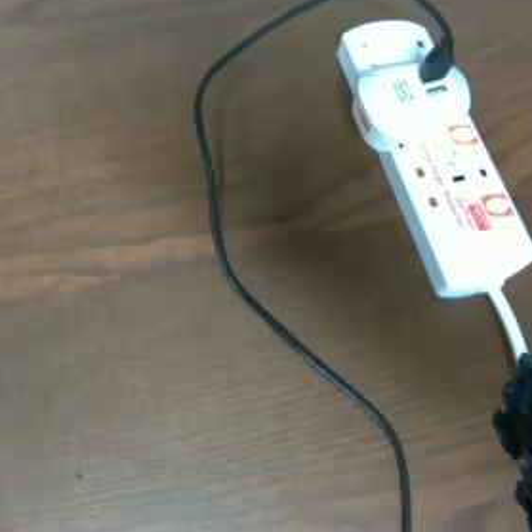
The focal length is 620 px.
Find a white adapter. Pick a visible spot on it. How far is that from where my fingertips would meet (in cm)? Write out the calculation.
Where the fingertips would meet: pixel (174, 432), depth ≈ 9.5 cm
White adapter: pixel (412, 113), depth ≈ 40.0 cm
Ahead = object depth − fingertip depth = 40.0 − 9.5 = 30.5 cm
Right of the fingertips ≈ 15.3 cm
Down from the fingertips ≈ -9.4 cm
Straight-line distance = √(ahead² + right² + down²) = √(30.5² + 15.3² + (-9.4)²) = 35.4 cm
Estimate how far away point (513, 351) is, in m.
0.380
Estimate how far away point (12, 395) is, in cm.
40.2
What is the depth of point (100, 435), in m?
0.388
